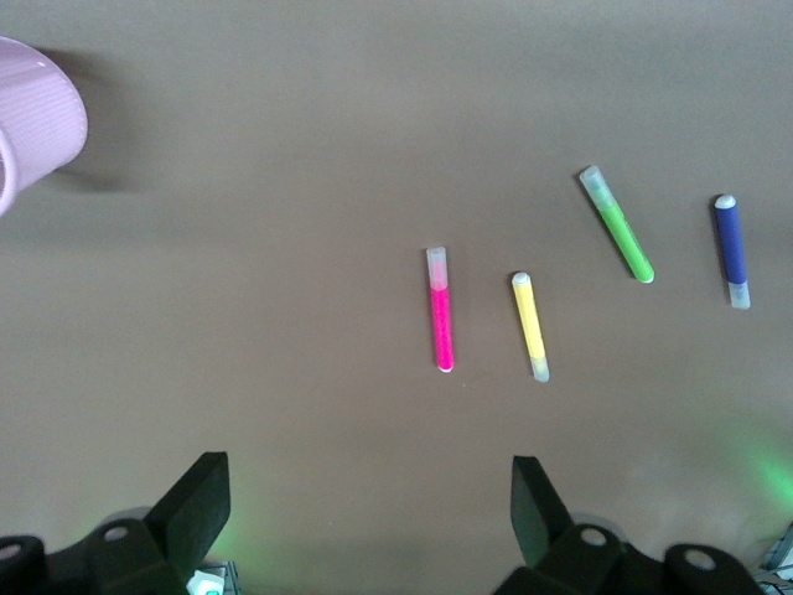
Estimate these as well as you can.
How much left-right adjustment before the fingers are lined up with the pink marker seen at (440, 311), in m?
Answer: right: 0.046 m
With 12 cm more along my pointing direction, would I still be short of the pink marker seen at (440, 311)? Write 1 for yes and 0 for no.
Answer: 1
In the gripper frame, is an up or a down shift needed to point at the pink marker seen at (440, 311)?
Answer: up
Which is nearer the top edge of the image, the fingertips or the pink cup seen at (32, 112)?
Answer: the pink cup seen at (32, 112)
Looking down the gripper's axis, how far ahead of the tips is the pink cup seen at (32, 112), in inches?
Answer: about 4.5 in
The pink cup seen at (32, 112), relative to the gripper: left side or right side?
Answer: left
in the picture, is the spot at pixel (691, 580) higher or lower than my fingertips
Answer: lower
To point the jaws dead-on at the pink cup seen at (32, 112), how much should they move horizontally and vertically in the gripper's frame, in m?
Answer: left: 0.194 m, up: 0.159 m
